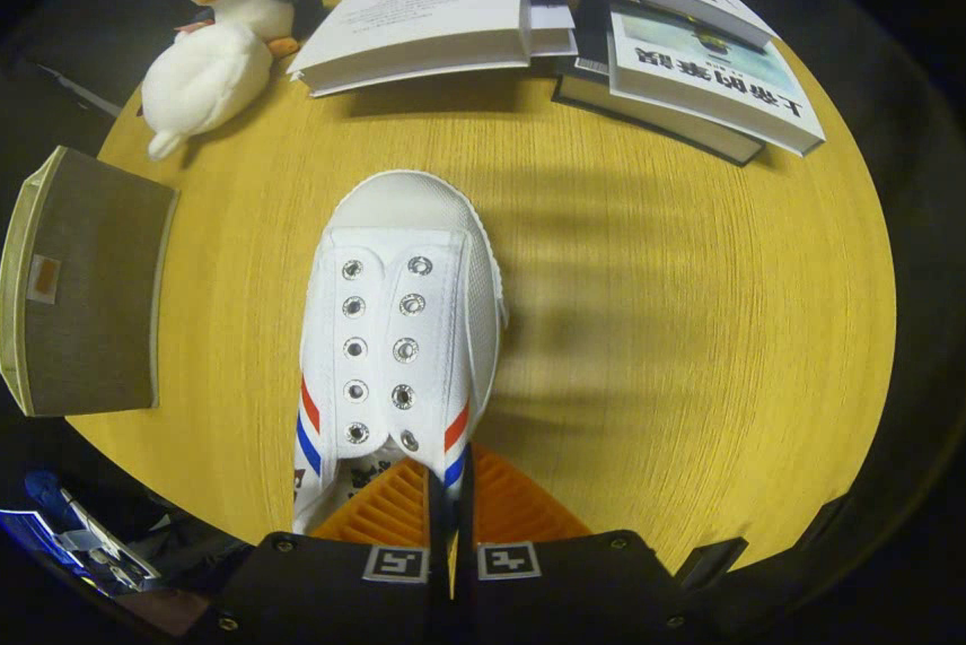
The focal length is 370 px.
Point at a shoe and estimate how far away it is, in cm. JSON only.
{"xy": [403, 324], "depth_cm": 12.9}
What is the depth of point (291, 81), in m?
0.31
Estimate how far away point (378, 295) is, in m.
0.13
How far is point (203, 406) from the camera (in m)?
0.27
